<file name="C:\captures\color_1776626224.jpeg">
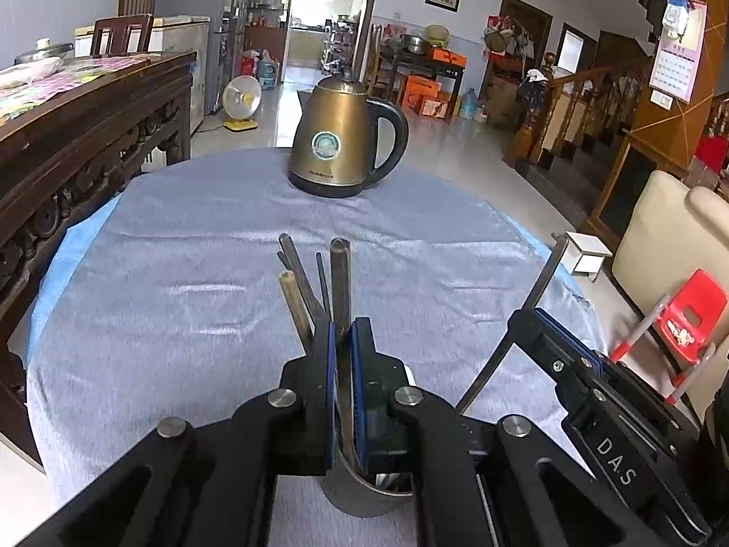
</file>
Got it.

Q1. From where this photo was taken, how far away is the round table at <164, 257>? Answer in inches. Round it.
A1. 17 in

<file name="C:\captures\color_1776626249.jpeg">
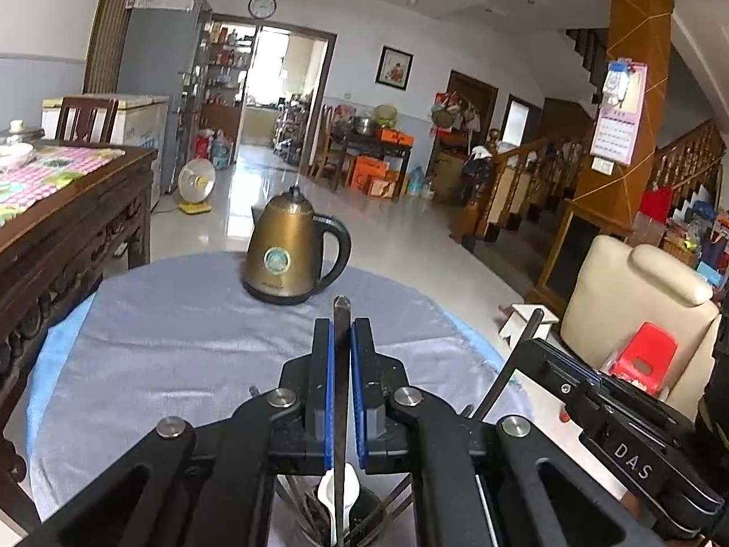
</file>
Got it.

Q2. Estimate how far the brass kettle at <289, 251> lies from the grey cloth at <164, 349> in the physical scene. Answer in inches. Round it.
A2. 12 in

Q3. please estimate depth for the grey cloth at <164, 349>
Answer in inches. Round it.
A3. 20 in

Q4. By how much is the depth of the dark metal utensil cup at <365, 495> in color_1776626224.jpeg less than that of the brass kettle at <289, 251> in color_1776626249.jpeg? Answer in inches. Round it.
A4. 20 in

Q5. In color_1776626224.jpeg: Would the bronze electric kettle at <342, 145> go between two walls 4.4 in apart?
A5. no

